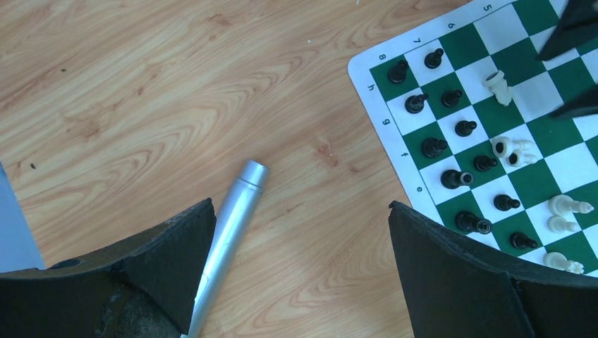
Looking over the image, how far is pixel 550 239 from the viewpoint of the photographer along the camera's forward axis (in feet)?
0.920

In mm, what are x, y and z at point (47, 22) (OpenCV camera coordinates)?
(-287, -168, 338)

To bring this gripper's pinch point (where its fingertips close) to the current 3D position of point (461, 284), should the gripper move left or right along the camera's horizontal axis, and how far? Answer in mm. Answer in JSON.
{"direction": "right", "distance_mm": 44}

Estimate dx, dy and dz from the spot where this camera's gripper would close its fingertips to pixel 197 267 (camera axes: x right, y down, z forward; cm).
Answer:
(-4.2, 2.2, -2.5)

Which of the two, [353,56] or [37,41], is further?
[37,41]

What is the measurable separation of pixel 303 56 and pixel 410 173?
0.159 m

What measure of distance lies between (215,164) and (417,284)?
246mm

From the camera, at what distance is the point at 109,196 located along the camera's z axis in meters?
0.321

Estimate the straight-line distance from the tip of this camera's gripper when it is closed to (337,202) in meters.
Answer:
0.156

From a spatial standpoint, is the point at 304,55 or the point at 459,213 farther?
the point at 304,55

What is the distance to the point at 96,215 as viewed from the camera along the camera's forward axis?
0.322m

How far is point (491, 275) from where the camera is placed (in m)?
0.070

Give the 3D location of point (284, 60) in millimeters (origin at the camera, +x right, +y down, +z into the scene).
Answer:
(-21, -115, 313)

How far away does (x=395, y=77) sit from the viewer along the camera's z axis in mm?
294

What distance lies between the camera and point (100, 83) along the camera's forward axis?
329mm

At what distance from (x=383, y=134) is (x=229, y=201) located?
0.161m

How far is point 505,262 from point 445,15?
29.8 centimetres

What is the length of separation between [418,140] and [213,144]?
8.11 inches

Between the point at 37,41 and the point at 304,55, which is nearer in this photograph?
the point at 304,55

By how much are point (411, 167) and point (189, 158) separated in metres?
0.224

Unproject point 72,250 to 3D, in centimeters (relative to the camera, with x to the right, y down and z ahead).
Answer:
(-24.8, 8.4, 32.2)

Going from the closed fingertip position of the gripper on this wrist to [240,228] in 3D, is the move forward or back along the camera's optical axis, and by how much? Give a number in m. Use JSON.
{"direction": "forward", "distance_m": 0.135}

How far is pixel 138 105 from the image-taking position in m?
0.324

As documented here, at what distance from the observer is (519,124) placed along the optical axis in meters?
0.288

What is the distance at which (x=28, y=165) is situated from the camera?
1.085 ft
